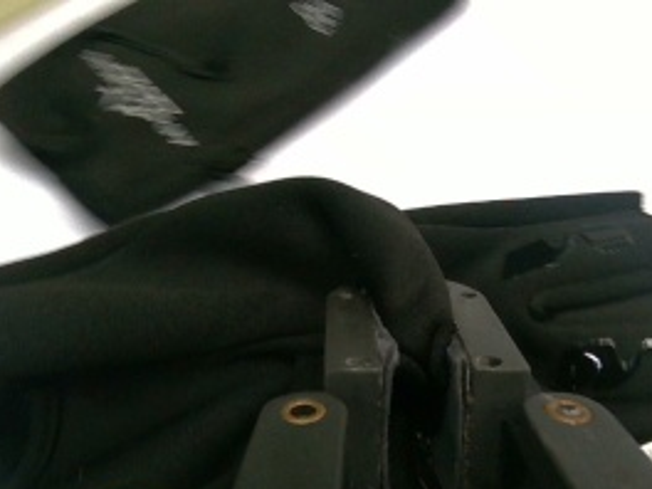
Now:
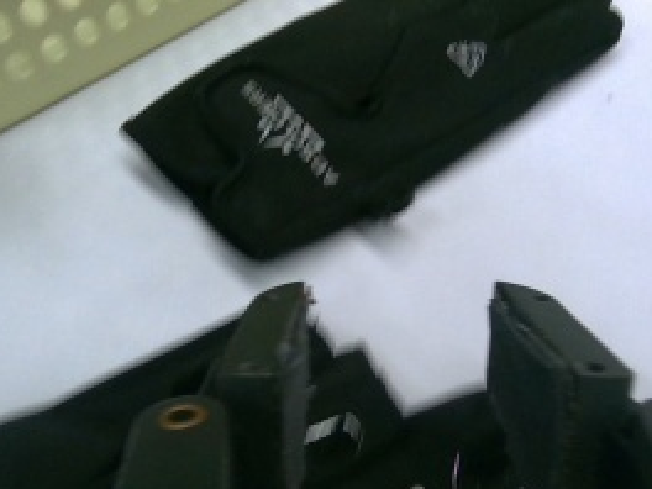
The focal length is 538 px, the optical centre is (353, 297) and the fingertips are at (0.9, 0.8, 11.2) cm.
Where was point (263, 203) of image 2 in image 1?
[117, 169]
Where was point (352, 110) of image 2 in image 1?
[203, 73]
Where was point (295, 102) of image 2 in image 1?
[147, 70]
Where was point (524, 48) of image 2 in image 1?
[368, 3]
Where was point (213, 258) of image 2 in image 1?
[74, 224]
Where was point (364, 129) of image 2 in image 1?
[214, 91]
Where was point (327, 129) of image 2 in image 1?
[178, 94]
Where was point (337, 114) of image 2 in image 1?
[188, 79]
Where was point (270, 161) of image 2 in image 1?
[123, 129]
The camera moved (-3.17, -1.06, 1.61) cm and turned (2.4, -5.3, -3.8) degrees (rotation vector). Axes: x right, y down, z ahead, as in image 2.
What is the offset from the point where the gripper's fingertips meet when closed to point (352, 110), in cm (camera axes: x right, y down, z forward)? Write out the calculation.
Match in image 1: (203, 73)
Lens distortion: small
Corrected for the turn = (203, 73) rotated by (-2.4, 5.3, 3.8) degrees = (271, 96)
Shift in x = 271 - 352 = -81 px
Pixels from centre = 271 - 353 = -82 px
Depth = (focal length × move right - pixels from centre × move ahead) / shift = (538 × (-3.17) - (-82) × 1.61) / (-81) = (-1705.46 - (-132.02)) / (-81) = -1573.44 / (-81) = 19.4 cm
Right of the camera = (x - centre x) × depth / focal length = (352 - 353) × 19.4 / 538 = 0.0 cm
Down from the camera = (y - centre y) × depth / focal length = (110 - 297) × 19.4 / 538 = -6.7 cm
From the fingertips = (right, down, depth) - fingertips = (0.0, -6.7, 19.4) - (0.9, 0.8, 11.2) = (-0.9, -7.5, 8.2) cm
Would closing now pinch that exact spot? no
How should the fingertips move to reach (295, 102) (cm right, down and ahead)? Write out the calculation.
Match in image 1: (147, 70)
Lens distortion: small
Corrected for the turn = (147, 70) rotated by (-2.4, 5.3, 3.8) degrees = (219, 91)
Shift in x = 219 - 295 = -76 px
Pixels from centre = 219 - 353 = -134 px
Depth = (focal length × move right - pixels from centre × move ahead) / shift = (538 × (-3.17) - (-134) × 1.61) / (-76) = (-1705.46 - (-215.74)) / (-76) = -1489.72 / (-76) = 19.6 cm
Right of the camera = (x - centre x) × depth / focal length = (295 - 353) × 19.6 / 538 = -2.1 cm
Down from the camera = (y - centre y) × depth / focal length = (102 - 297) × 19.6 / 538 = -7.1 cm
From the fingertips = (right, down, depth) - fingertips = (-2.1, -7.1, 19.6) - (0.9, 0.8, 11.2) = (-3.0, -7.9, 8.4) cm
Would closing now pinch that exact spot? no
